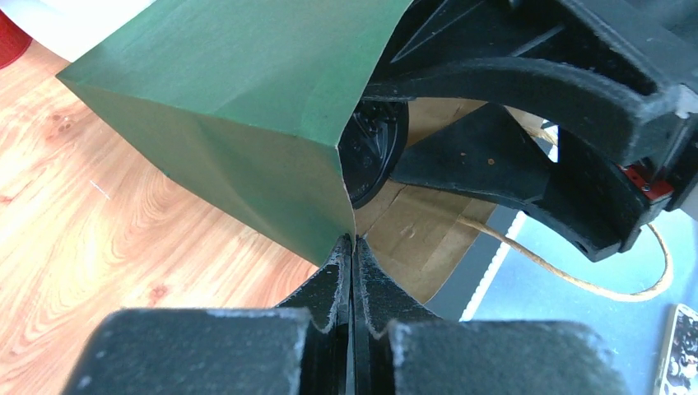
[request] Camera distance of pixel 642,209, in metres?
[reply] Around 0.125 m.
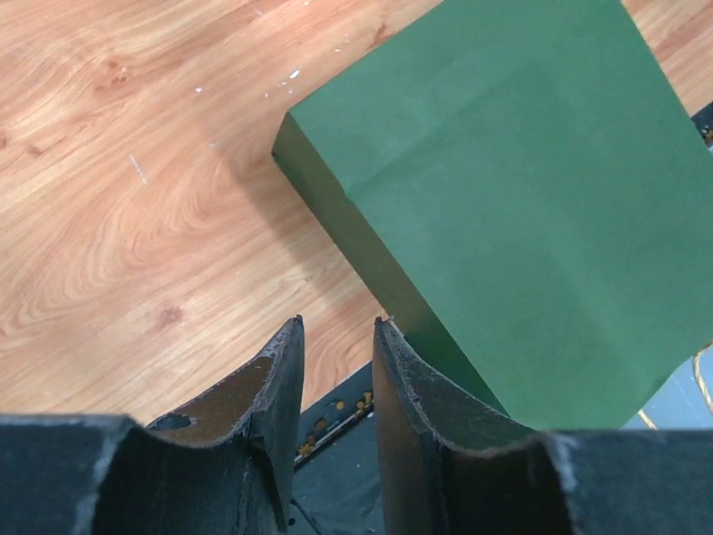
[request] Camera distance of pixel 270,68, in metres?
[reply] Around 0.352 m.
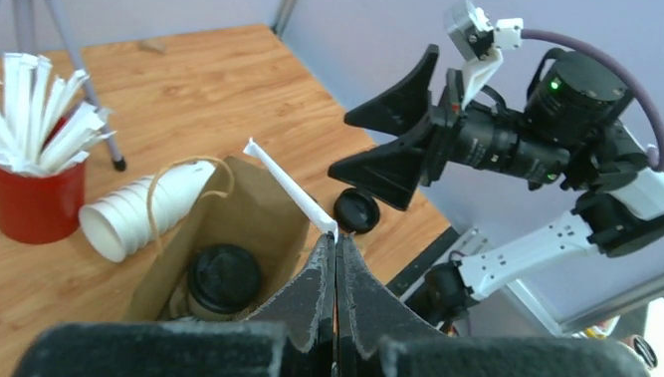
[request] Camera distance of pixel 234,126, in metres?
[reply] Around 0.872 m.
